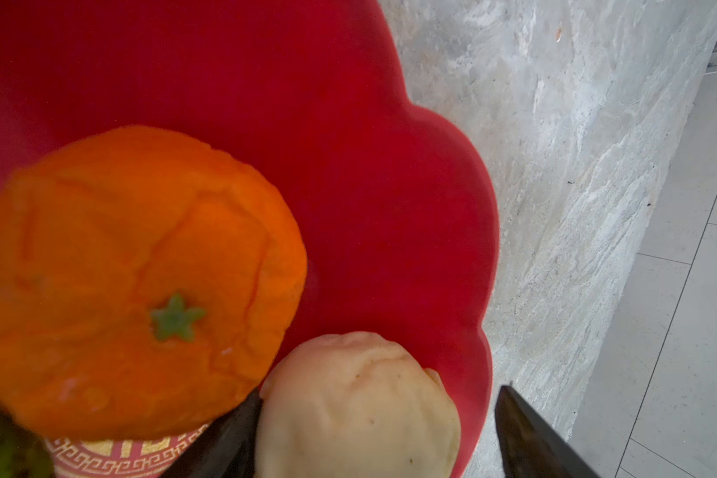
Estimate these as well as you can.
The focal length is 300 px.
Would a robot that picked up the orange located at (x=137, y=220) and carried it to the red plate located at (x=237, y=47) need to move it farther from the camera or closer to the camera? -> farther
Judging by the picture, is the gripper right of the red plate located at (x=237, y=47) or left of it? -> right
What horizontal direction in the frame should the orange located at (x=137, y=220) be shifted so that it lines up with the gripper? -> right
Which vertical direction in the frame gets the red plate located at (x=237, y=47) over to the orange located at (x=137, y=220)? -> down
